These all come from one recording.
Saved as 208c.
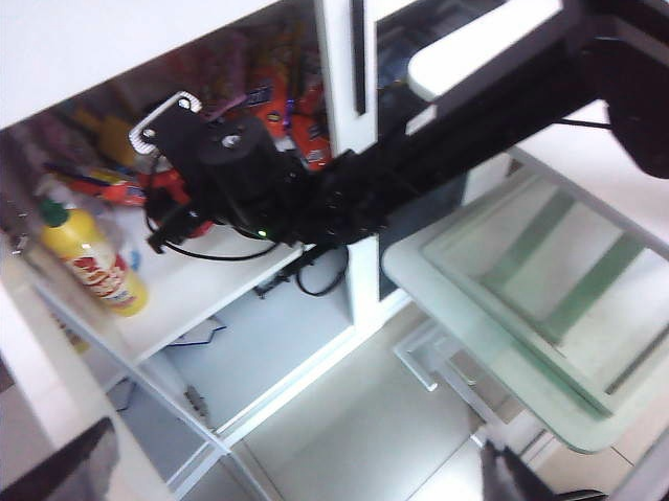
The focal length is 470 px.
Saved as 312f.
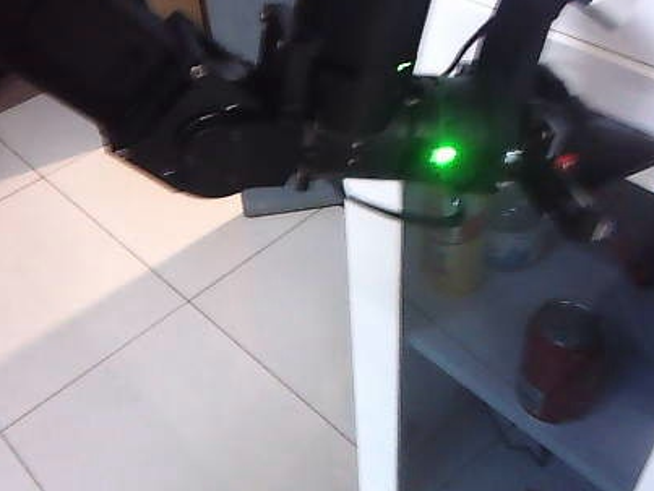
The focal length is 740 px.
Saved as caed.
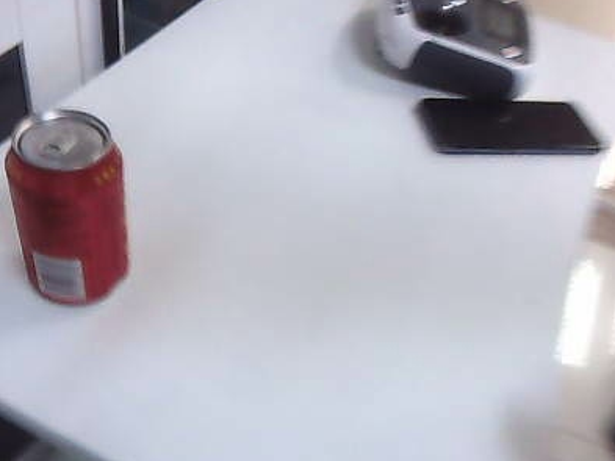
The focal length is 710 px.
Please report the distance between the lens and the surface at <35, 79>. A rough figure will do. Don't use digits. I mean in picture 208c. three hundred sixty-eight millimetres
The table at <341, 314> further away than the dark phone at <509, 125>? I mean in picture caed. no
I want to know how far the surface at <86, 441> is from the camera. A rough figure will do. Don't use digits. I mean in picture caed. three hundred eighty-two millimetres
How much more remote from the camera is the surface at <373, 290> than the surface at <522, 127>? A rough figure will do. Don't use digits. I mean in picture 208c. seven hundred fifty-seven millimetres
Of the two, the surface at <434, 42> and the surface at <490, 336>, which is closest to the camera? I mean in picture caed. the surface at <490, 336>
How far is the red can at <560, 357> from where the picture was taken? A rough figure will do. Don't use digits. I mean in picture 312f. six hundred forty-eight millimetres
